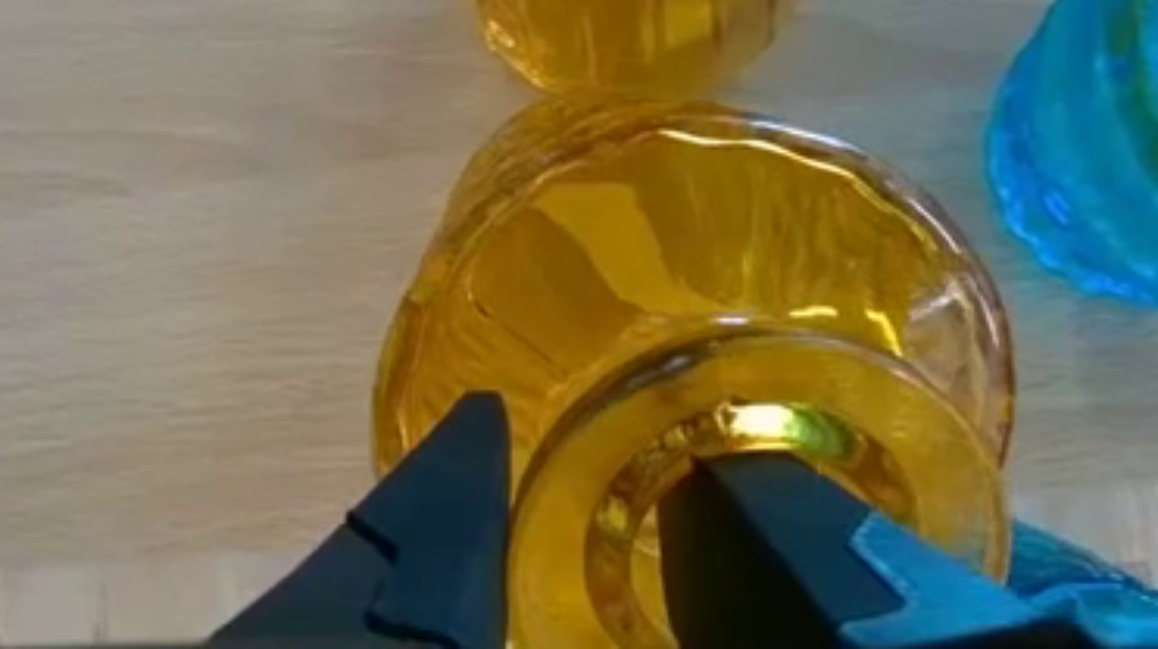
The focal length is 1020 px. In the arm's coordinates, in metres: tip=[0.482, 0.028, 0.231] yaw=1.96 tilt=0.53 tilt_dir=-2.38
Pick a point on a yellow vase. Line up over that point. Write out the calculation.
Yellow vase: pixel (706, 291)
Spot straight below the gripper: (586, 436)
Error right in the image ≈ 0.013 m
Error up in the image ≈ 0.015 m
Image right, in the arm's axes = (cos(yaw), sin(yaw)) = (cos(1.96), sin(1.96)) = (-0.379, 0.925)
Image up, in the arm's axes = (-sin(yaw), cos(yaw)) = (-0.925, -0.379)
Move = error right × image right + error up × image up = 0.013 × (-0.379, 0.925) + 0.015 × (-0.925, -0.379) = (-0.019, 0.006) m
New position = tip + move = (0.482, 0.028) + (-0.019, 0.006) = (0.463, 0.034) m
Length of the move = √((-0.019)² + 0.006²) = 0.01992 m
Lined up to begin with (within 0.02 m)? 0.01992 < 0.02, so yes
